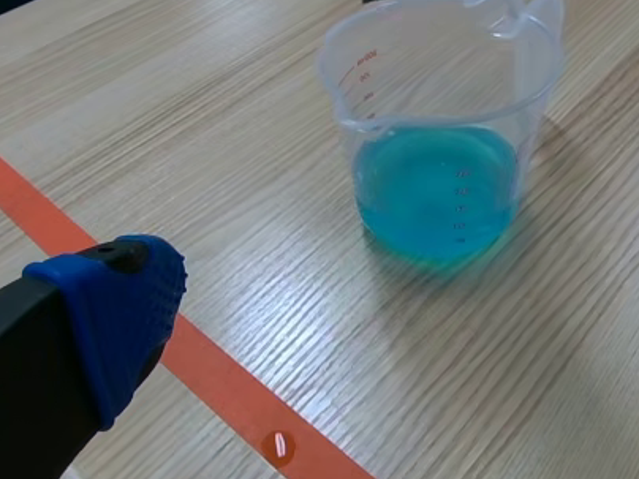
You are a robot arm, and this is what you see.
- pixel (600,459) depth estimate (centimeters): 20.6
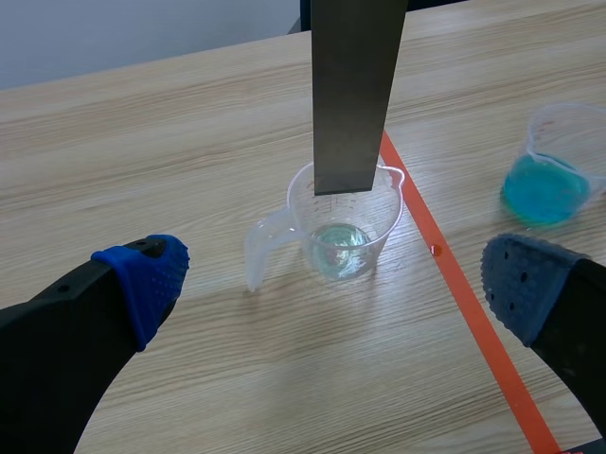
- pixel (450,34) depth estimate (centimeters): 55.8
